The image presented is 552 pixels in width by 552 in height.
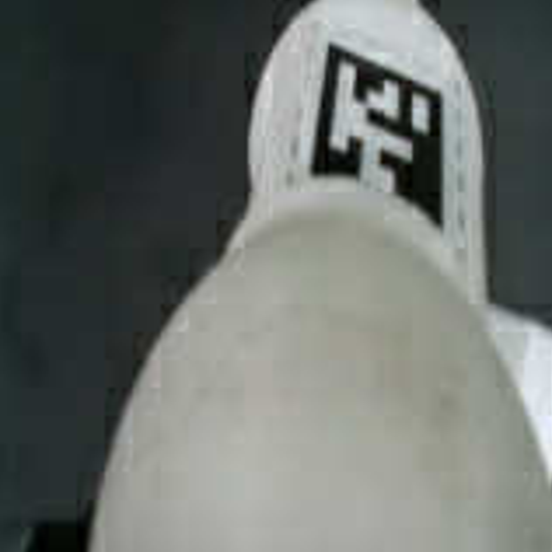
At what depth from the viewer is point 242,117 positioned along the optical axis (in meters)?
0.204

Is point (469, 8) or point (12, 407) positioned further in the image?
point (469, 8)

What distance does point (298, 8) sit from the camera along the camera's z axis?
207 millimetres

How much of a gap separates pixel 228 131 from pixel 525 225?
0.418 ft

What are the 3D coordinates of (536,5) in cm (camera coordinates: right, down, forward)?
(10.8, -6.3, 22.8)

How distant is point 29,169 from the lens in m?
0.191

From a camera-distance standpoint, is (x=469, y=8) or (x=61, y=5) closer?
(x=61, y=5)

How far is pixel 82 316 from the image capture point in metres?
0.198

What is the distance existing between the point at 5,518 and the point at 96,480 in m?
0.031

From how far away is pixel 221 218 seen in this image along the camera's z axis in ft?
0.675

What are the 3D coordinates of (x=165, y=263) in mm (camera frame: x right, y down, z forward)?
(-40, -3, 203)

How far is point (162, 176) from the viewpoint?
20.0 centimetres

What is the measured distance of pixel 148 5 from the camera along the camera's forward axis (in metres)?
0.196

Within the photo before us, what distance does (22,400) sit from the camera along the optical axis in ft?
0.641

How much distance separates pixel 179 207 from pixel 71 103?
1.66 inches

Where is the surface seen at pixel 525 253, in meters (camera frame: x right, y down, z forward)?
(0.106, -0.005, 0.234)

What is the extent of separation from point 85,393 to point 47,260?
30 millimetres

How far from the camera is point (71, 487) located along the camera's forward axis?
7.91 inches

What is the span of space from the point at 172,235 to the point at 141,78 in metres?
0.033

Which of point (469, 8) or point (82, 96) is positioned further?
point (469, 8)

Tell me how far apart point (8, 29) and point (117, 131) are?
3.9 cm
